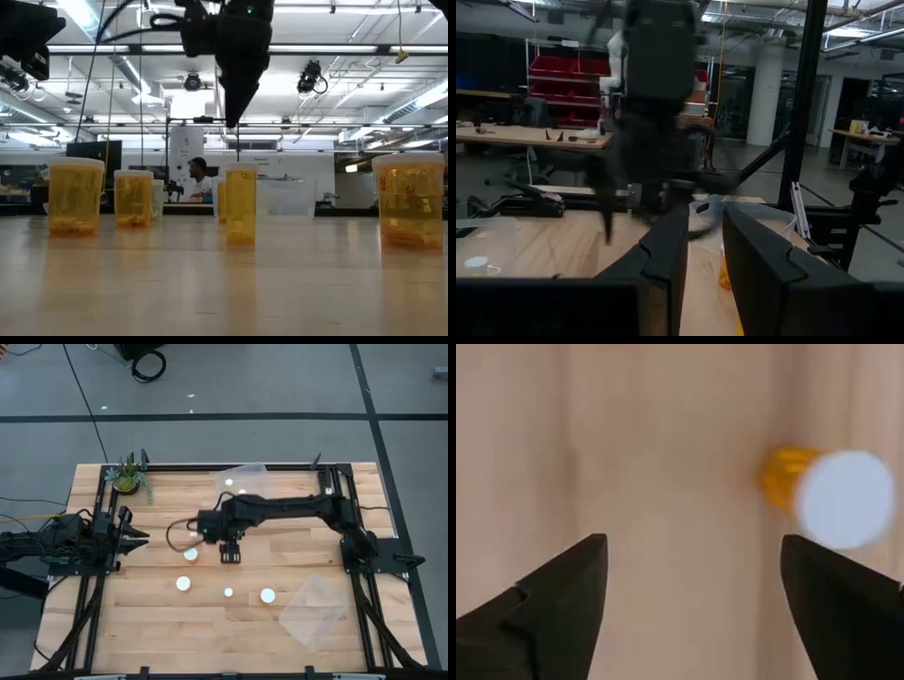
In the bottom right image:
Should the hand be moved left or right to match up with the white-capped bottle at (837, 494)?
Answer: right
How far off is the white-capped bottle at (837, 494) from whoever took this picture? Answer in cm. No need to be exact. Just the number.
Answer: 18
